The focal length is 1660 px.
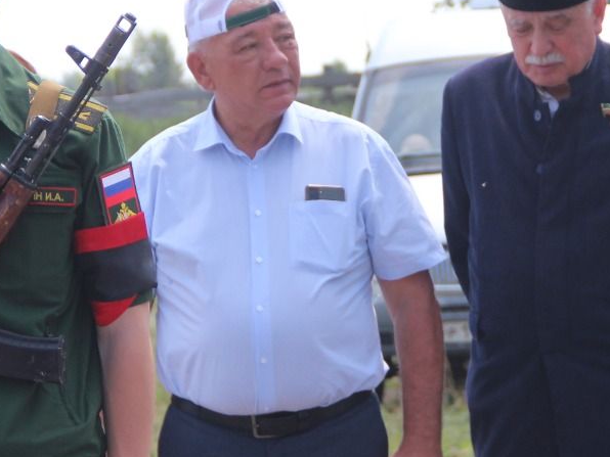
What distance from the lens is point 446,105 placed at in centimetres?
443

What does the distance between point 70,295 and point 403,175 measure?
98cm

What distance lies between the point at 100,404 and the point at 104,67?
649 millimetres

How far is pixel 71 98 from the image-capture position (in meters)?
3.18

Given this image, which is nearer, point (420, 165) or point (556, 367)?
point (556, 367)

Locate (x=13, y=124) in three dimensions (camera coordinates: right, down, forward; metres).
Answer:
(-0.54, -0.20, 3.18)

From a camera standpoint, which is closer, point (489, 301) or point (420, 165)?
point (489, 301)

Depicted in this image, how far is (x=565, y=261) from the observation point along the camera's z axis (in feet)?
13.4

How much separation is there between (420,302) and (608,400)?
56 centimetres

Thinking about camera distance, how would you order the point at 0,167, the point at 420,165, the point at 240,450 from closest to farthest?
the point at 0,167
the point at 240,450
the point at 420,165

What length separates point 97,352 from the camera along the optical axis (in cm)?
331

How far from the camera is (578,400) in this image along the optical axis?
13.3 feet

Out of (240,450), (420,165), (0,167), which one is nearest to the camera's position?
(0,167)

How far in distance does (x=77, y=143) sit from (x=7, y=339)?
39 centimetres

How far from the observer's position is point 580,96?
4149 millimetres

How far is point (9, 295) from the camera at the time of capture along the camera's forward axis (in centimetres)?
317

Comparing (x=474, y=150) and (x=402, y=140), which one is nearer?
(x=474, y=150)

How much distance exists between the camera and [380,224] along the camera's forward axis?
12.7 feet

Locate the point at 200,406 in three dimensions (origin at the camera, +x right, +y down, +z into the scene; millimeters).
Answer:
(-238, 409, 3883)

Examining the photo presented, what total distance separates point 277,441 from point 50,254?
86cm

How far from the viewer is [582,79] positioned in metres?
4.17

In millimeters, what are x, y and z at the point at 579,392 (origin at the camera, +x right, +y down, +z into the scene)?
(677, 406, 4063)

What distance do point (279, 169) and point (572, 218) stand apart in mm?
758
